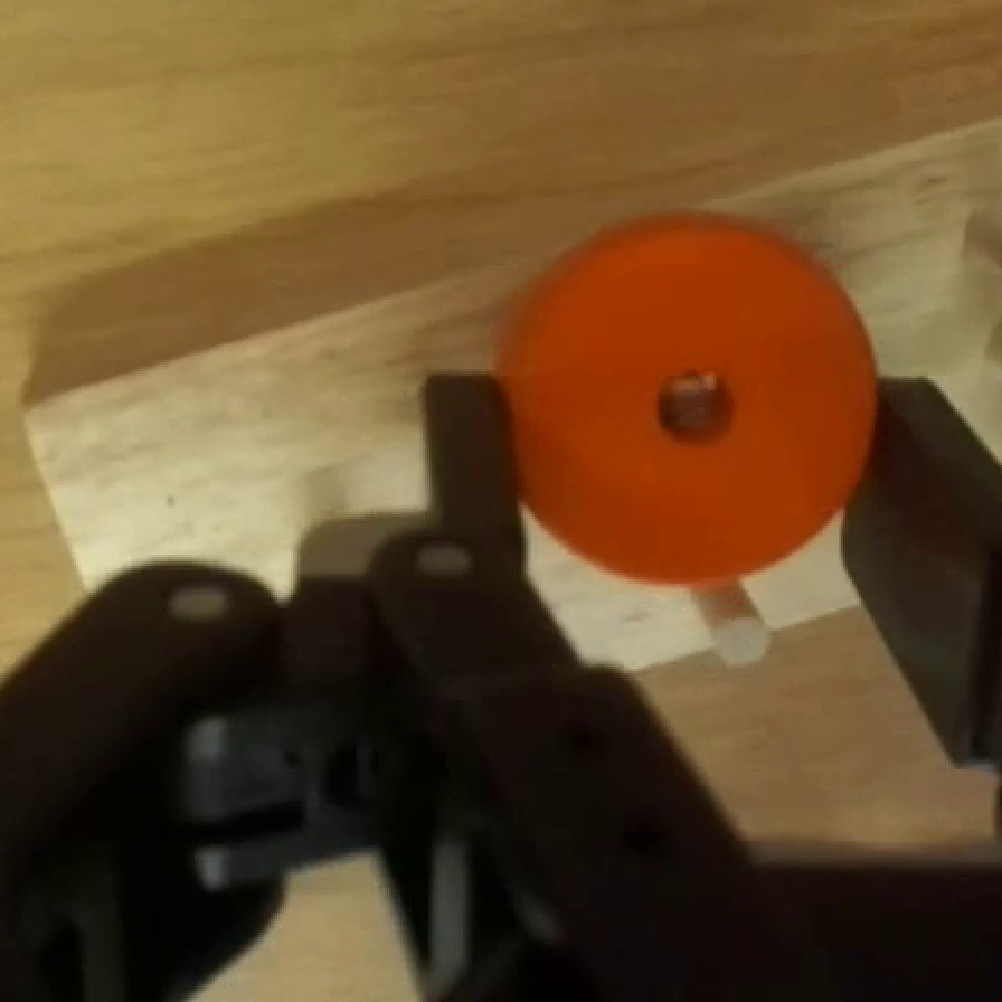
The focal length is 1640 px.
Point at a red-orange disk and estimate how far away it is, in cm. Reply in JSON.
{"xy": [687, 367], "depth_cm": 15.0}
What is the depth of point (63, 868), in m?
0.09
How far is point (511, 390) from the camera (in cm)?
15.4
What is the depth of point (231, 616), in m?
0.12
